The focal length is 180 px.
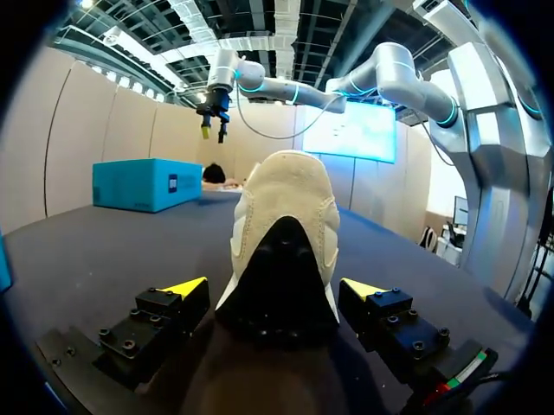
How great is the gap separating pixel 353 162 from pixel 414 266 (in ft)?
6.933

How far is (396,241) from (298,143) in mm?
2022

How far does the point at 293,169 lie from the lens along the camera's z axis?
0.095 metres

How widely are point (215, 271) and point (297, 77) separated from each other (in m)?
6.293

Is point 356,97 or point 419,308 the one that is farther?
point 356,97

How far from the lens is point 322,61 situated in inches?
144.64

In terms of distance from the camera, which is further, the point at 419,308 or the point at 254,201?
the point at 419,308

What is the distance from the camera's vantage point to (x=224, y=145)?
238.4cm

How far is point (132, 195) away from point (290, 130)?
2.090 m

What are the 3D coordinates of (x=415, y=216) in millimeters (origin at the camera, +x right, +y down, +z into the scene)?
(2157, 77, 2232)

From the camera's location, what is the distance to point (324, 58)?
11.492 feet

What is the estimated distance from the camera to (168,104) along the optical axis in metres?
1.920

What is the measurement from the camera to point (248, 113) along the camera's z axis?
216.9cm

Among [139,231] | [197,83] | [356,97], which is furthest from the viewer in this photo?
[197,83]

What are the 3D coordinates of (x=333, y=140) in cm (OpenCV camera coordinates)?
(63.2, -77.4, 181.6)

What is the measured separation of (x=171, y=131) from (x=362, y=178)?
8.690 feet

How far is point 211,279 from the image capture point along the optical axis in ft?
0.564

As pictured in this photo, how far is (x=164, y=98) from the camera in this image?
4.057 m

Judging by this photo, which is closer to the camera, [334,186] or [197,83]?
[334,186]

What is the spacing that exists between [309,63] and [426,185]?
14.552 ft

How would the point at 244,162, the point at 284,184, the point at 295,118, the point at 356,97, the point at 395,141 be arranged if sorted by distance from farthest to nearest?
the point at 244,162 → the point at 295,118 → the point at 395,141 → the point at 356,97 → the point at 284,184

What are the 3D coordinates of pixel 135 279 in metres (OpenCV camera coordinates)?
(-0.143, 0.070, 0.137)

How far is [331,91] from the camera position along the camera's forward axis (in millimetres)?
658
